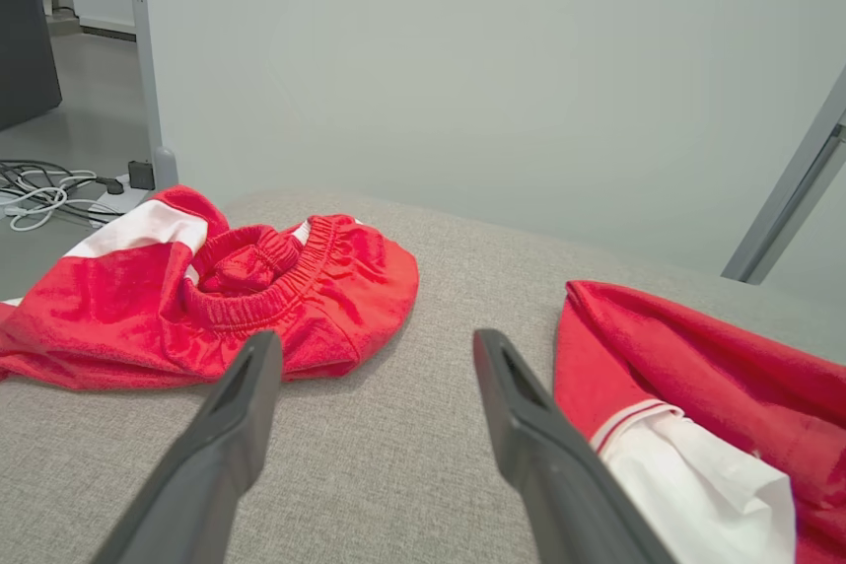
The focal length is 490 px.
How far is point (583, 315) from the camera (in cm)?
31.1
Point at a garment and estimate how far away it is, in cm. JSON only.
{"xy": [145, 309], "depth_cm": 27.1}
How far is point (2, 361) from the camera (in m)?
0.257
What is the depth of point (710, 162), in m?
0.639
